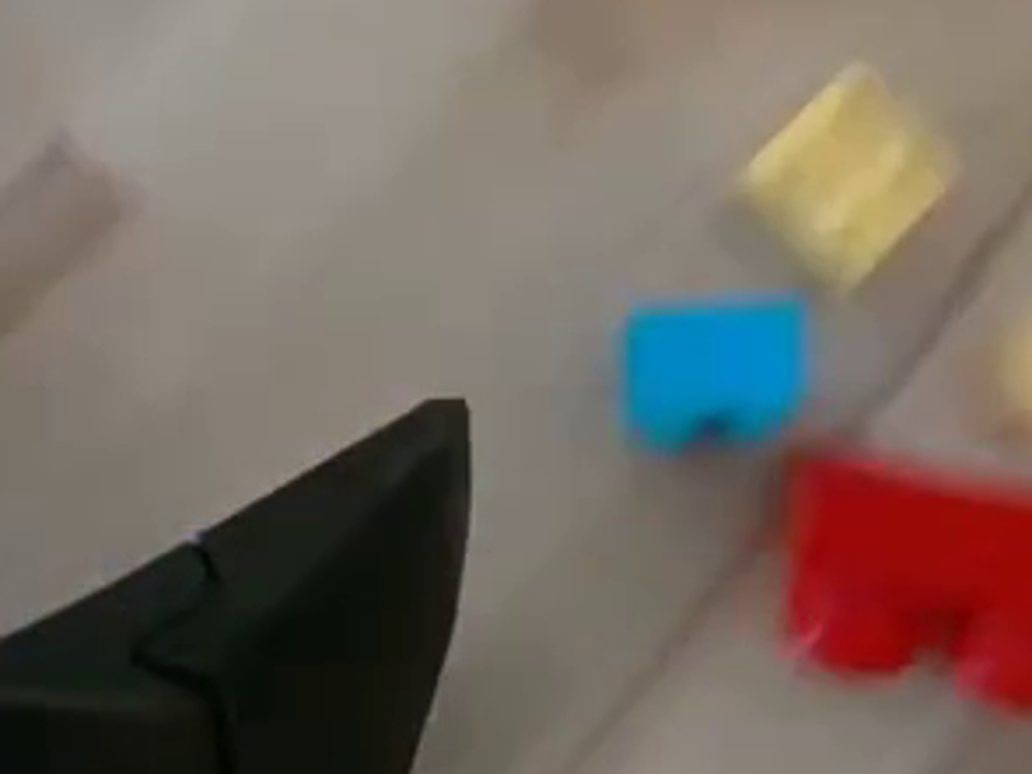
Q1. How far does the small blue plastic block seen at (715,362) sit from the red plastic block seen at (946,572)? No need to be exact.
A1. 2 inches

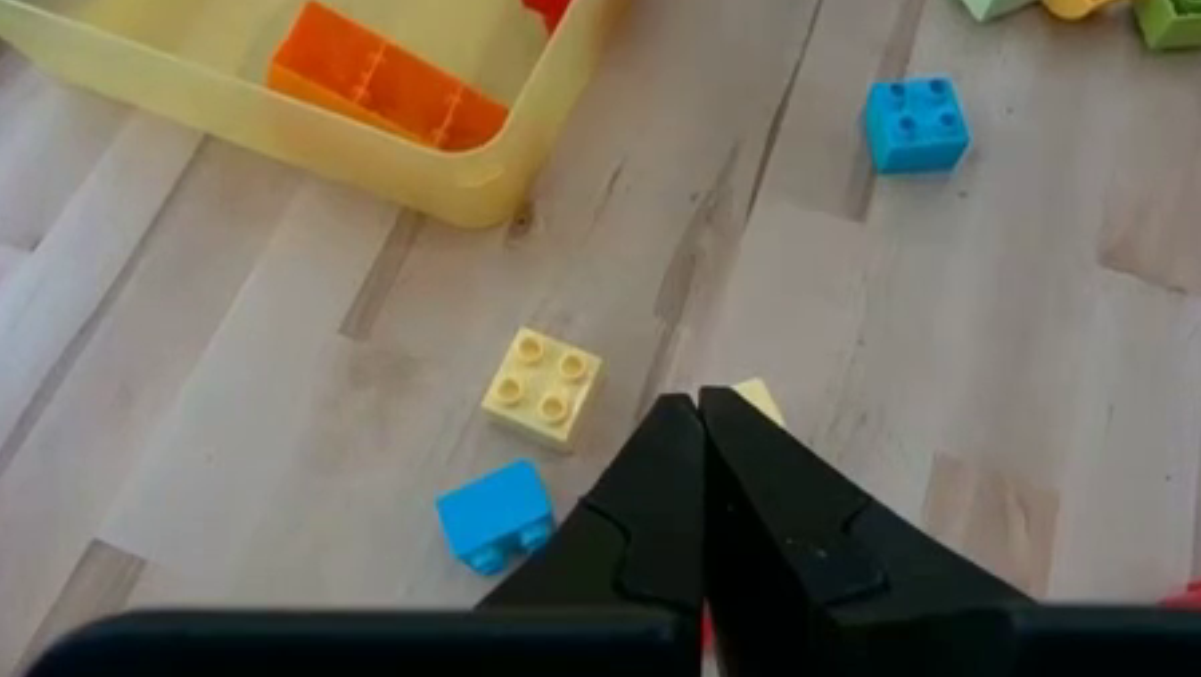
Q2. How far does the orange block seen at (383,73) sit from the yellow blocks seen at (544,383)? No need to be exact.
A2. 5 inches

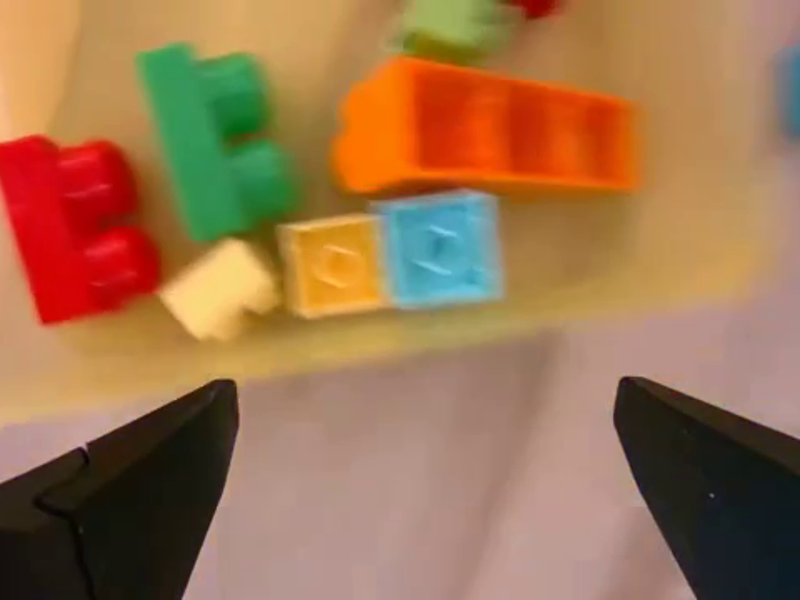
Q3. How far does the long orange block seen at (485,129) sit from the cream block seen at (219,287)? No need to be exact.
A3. 4 inches

